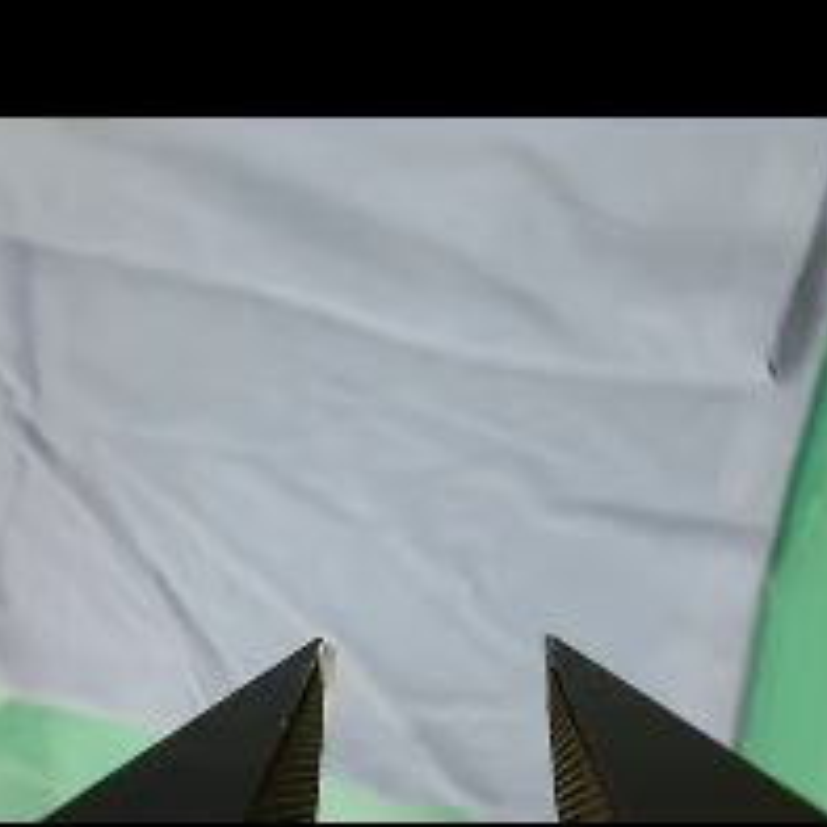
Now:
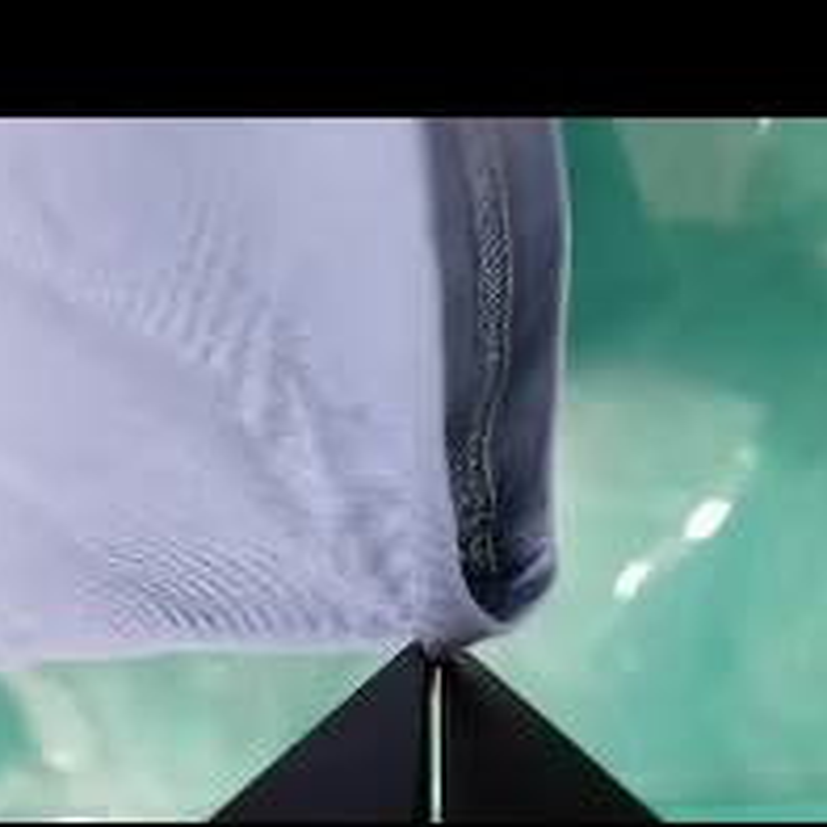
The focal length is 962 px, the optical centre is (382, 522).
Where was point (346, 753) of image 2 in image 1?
on the gripper
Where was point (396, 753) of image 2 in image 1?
on the gripper
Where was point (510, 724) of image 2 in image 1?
on the gripper
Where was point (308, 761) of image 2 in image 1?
on the gripper
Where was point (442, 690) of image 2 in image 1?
on the gripper
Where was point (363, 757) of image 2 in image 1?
on the gripper
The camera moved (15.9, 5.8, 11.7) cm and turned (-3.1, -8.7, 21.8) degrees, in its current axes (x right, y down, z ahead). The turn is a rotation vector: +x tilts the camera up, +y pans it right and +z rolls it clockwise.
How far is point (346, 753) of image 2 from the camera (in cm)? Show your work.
Match in image 1: it moves with the camera, so can't triangulate
Depth by eye ~ 12.0 cm
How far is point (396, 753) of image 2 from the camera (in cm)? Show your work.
Match in image 1: it moves with the camera, so can't triangulate
Depth by eye ~ 12.2 cm
